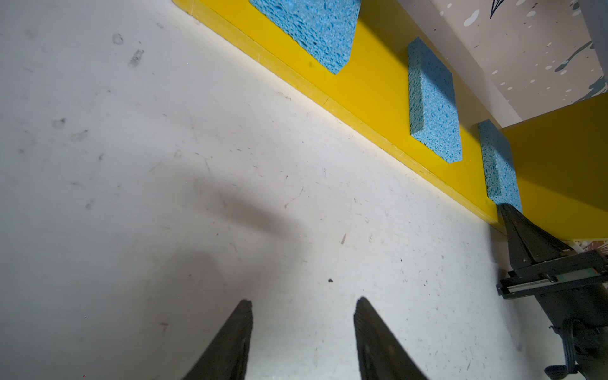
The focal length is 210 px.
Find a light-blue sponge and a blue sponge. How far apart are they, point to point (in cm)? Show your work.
Light-blue sponge: at (499, 168), depth ≈ 29.8 cm
Blue sponge: at (433, 114), depth ≈ 22.1 cm
Offset in the image plane ≈ 14.6 cm
Depth offset = 29.8 - 22.1 = 7.7 cm
Total distance = sqrt(offset in the image plane^2 + depth offset^2) = sqrt(14.6^2 + 7.7^2) = 16.5 cm
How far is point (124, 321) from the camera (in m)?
0.087
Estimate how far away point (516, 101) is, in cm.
57.0
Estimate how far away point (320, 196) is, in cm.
15.4
